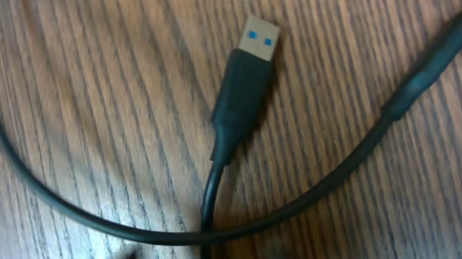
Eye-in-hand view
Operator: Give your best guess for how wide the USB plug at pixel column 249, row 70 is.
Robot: 15 millimetres
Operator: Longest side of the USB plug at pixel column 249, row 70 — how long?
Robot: 51 millimetres
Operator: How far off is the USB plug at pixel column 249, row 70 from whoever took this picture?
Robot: 103 millimetres
